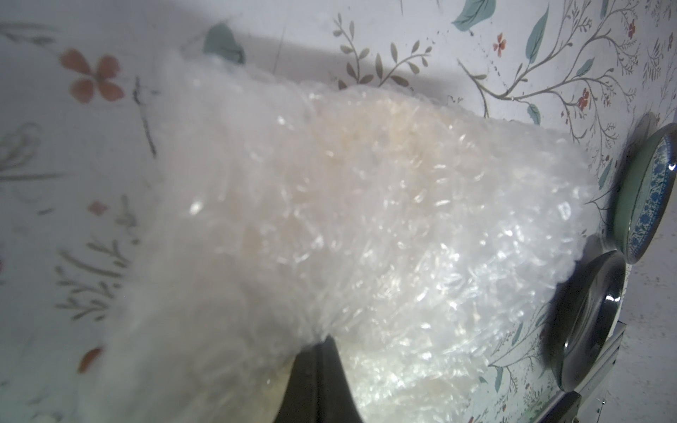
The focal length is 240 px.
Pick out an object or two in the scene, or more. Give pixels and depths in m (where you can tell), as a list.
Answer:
- glossy black plate [586, 314]: 0.235 m
- blue-grey patterned plate [648, 197]

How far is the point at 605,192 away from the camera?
227mm

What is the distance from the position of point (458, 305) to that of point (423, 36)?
106mm

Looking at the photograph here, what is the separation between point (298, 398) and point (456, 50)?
14.4cm

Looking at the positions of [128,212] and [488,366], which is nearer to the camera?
[128,212]

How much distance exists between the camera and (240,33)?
7.2 cm

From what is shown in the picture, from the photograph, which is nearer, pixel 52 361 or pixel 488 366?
pixel 52 361

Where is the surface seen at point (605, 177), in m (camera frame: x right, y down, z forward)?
(0.254, -0.027, 0.214)

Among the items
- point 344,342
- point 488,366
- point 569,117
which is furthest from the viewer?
point 488,366

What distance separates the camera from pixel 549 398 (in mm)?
292

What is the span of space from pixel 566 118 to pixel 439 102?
127mm

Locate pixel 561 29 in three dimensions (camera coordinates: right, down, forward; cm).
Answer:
(14.3, -10.2, 14.3)

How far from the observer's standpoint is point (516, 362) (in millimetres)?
229

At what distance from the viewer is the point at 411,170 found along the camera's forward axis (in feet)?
0.304

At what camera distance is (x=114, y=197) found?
66 mm

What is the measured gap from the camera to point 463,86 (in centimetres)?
11.5

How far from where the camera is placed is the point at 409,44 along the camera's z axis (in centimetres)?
9.9

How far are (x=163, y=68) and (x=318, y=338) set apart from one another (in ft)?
0.308
